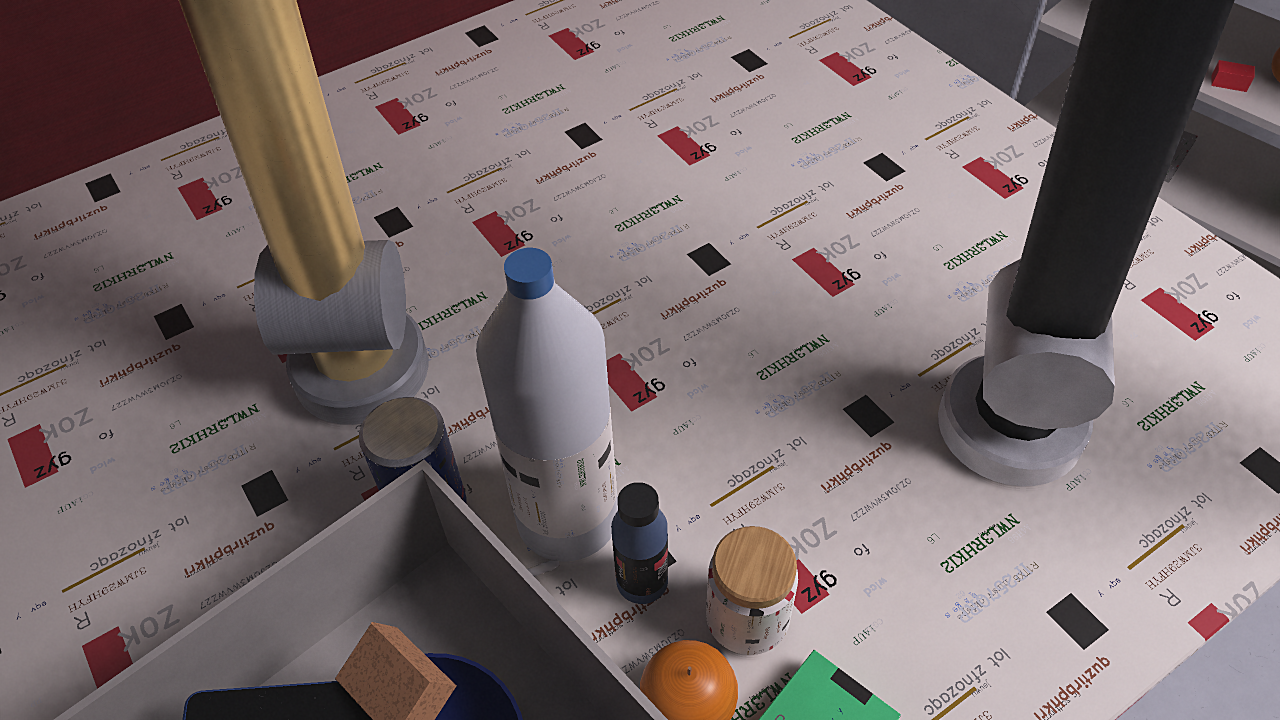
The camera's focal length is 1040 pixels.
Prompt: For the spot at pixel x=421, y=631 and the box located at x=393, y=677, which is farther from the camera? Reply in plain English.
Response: The spot at pixel x=421, y=631 lies farther out.

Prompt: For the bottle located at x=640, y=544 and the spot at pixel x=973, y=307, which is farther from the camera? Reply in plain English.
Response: The spot at pixel x=973, y=307 lies farther out.

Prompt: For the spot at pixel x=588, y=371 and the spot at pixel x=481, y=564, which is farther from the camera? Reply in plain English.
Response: The spot at pixel x=481, y=564 lies farther out.

